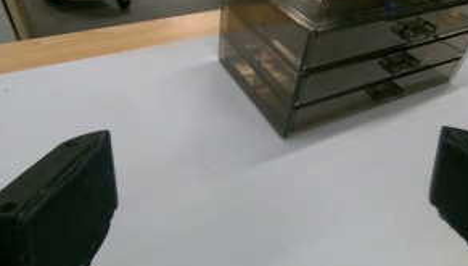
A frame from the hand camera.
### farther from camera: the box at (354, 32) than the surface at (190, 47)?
No

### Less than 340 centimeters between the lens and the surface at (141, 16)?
Yes

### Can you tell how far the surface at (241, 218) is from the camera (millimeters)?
249 millimeters

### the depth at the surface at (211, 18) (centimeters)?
49.0 centimeters

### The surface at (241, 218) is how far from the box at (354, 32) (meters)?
0.159 meters

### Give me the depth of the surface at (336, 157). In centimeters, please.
29.7 centimeters

